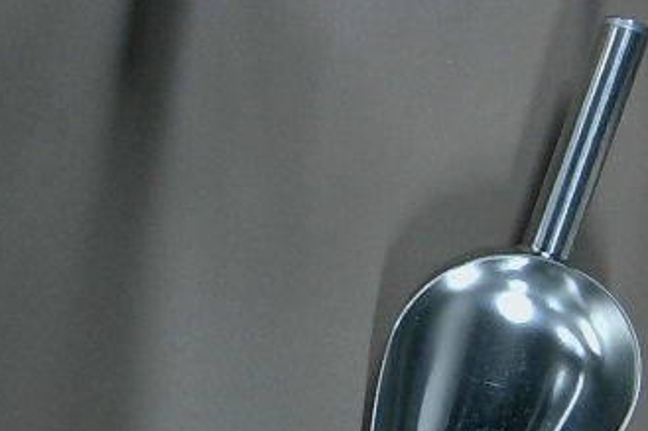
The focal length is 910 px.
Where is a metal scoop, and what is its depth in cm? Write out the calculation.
Pixel: (513, 361)
Edges: (456, 266), (639, 358)
Apparent size = sqrt((639 - 456)^2 + (358 - 266)^2) = 205 px
Actual size ≈ 7.7 cm
Distance = focal length * actual size / apparent size = 910 * 7.7 / 205 = 34.2 cm
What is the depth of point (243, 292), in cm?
38.3
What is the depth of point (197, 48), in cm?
38.7
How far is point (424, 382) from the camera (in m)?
0.357
